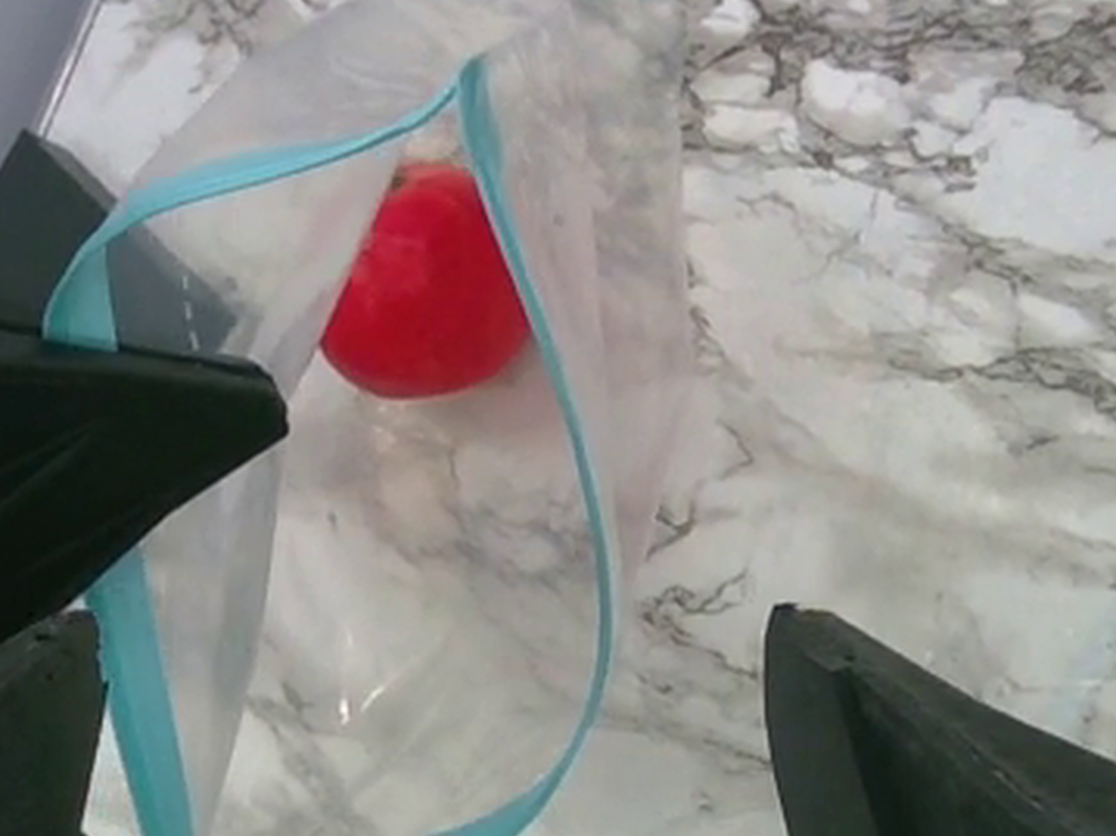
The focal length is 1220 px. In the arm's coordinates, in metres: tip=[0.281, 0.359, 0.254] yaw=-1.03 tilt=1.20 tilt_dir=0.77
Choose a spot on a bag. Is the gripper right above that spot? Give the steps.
Bag: pixel (362, 644)
Spot straight below the gripper: (894, 735)
Gap right in the image ≈ -0.185 m
Gap up in the image ≈ 0.041 m
Image right, in the arm's axes = (cos(yaw), sin(yaw)) = (cos(-1.03), sin(-1.03)) = (0.515, -0.857)
Image up, in the arm's axes = (-sin(yaw), cos(yaw)) = (0.857, 0.515)
Move = gap right × image right + gap up × image up = -0.185 × (0.515, -0.857) + 0.041 × (0.857, 0.515) = (-0.060, 0.180) m
Target = tip + move = (0.281, 0.359) + (-0.060, 0.180) = (0.221, 0.539) m
Length of the move = √((-0.060)² + 0.180²) = 0.190 m
Lined up (within 0.02 m)? 0.190 ≥ 0.02, so no
